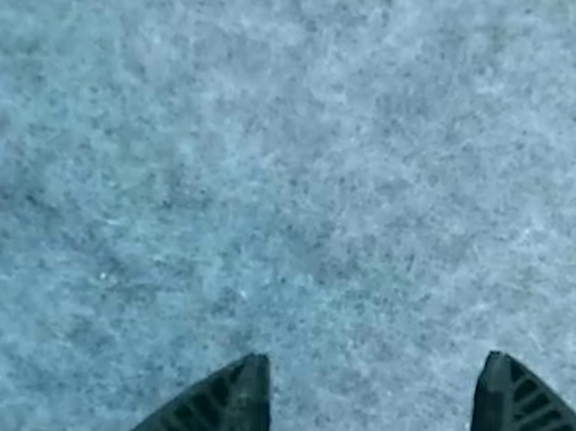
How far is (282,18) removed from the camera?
0.486 ft

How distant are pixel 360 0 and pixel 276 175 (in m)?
0.041

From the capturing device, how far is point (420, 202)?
143 mm

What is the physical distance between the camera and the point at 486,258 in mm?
142

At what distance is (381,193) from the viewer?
0.470 ft

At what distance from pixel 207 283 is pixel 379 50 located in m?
0.059

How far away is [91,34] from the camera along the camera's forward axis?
0.144 meters

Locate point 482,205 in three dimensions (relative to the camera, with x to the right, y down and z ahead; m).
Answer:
(0.040, -0.002, 0.144)

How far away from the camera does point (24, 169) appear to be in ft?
0.455

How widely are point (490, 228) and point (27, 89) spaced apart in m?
0.094

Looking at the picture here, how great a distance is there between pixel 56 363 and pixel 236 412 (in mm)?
43

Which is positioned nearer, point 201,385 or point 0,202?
point 201,385

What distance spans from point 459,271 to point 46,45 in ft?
0.300

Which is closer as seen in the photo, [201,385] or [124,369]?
[201,385]

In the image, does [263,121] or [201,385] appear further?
[263,121]

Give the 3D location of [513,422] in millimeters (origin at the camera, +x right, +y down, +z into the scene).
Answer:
(34, 31, 104)

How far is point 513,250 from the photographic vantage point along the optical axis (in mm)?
143

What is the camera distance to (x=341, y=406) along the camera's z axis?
13.6 centimetres

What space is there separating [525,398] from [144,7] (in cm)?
10.2

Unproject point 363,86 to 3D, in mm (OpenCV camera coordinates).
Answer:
(15, -26, 147)

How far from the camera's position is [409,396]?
0.137 meters
